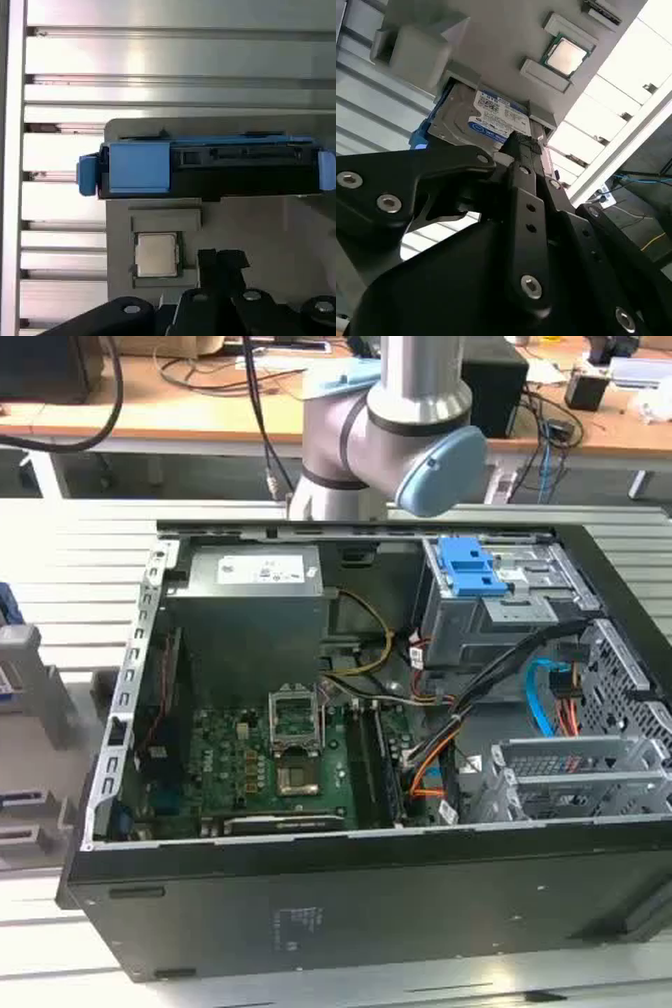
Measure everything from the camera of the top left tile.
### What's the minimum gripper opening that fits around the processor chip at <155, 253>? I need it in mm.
33 mm

